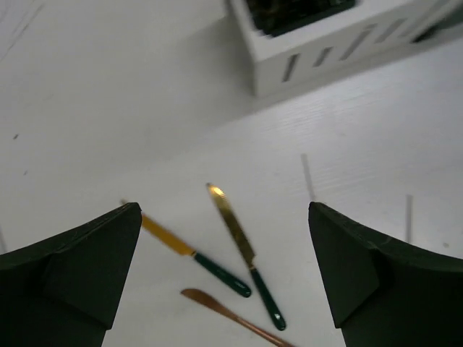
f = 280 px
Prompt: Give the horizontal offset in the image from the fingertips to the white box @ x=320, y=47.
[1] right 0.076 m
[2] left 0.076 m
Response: 1

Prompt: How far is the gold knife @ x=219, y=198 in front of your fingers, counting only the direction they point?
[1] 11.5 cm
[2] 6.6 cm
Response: 1

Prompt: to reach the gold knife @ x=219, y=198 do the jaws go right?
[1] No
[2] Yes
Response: 1

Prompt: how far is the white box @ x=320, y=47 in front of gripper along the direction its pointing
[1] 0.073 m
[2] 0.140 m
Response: 2

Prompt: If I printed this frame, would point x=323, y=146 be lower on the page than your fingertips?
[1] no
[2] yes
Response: 1

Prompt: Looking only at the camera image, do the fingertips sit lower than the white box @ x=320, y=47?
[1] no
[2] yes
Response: 2

